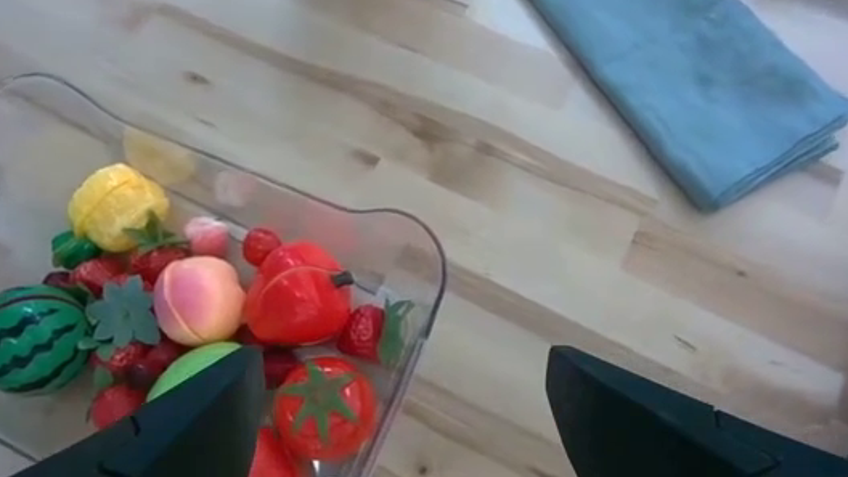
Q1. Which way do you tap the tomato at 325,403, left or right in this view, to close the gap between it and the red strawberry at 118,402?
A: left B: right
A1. A

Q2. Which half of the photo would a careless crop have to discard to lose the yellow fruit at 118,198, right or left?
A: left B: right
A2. A

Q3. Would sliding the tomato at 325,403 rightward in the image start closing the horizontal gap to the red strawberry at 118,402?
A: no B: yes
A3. A

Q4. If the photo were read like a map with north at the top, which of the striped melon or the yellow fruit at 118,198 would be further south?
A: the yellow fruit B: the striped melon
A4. B

